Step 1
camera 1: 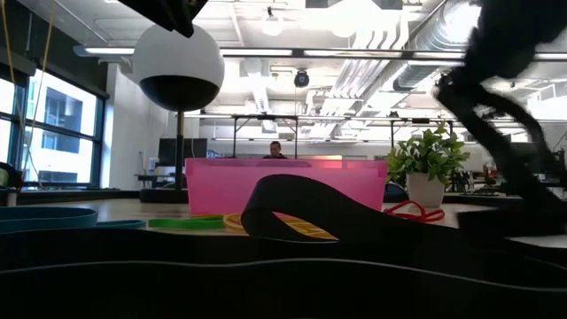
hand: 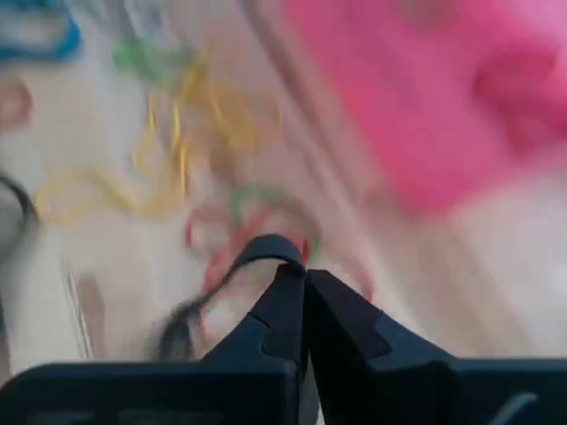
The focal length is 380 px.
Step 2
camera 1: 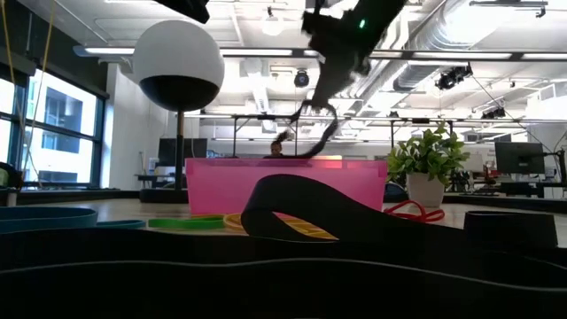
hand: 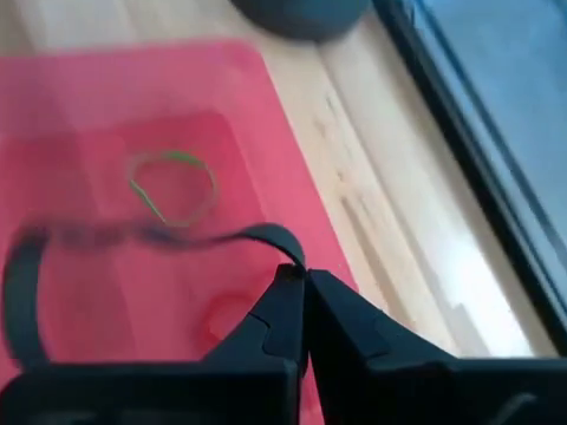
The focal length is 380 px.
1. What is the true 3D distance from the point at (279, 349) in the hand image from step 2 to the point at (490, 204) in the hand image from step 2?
367 mm
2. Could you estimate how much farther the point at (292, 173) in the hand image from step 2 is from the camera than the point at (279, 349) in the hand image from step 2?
243 mm
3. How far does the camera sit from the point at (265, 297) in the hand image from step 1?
84 mm
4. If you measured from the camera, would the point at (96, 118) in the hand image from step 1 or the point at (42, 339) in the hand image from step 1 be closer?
the point at (42, 339) in the hand image from step 1
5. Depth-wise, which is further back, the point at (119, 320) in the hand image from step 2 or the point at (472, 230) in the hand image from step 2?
the point at (472, 230) in the hand image from step 2
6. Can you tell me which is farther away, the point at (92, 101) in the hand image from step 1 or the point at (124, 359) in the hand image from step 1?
the point at (92, 101) in the hand image from step 1
